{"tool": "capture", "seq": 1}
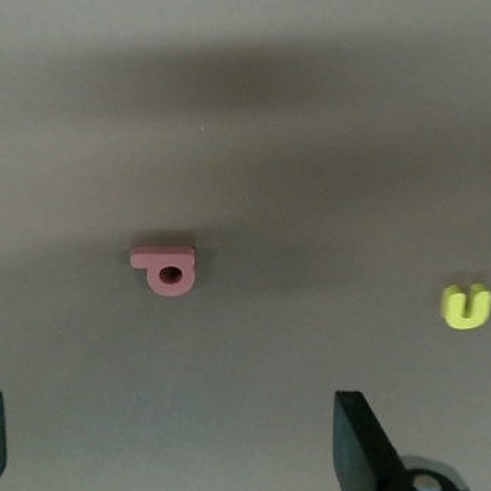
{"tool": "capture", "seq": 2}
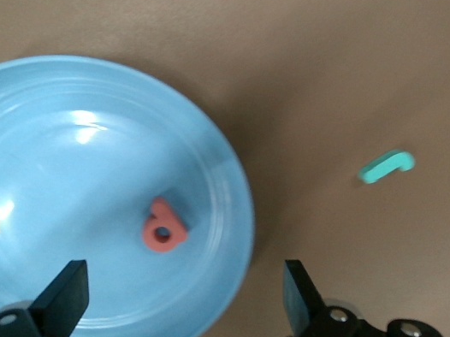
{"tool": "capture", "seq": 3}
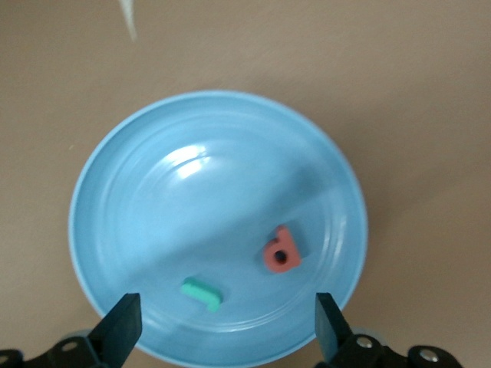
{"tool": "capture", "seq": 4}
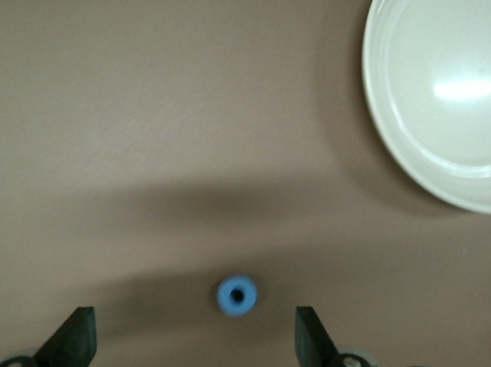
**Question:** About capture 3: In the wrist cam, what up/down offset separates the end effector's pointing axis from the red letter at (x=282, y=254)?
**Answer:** Up by 0.8 cm.

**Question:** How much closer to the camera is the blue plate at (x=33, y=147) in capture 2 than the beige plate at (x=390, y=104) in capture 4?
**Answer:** 3.4 cm.

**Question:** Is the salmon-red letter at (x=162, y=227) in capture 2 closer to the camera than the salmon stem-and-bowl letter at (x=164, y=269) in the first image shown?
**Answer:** Yes.

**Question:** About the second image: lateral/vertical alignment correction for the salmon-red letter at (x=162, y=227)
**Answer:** Left by 1.8 cm, then up by 0.5 cm.

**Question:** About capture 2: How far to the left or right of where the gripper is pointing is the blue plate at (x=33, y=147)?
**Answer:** Left by 9.0 cm.

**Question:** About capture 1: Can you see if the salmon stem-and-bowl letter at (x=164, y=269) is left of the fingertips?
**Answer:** Yes.

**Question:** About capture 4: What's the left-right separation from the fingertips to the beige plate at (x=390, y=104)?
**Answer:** Right by 12.5 cm.

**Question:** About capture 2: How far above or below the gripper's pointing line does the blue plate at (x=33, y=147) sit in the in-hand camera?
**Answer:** Up by 5.6 cm.

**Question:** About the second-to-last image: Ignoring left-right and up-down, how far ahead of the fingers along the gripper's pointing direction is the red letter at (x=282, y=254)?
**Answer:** 5.5 cm.

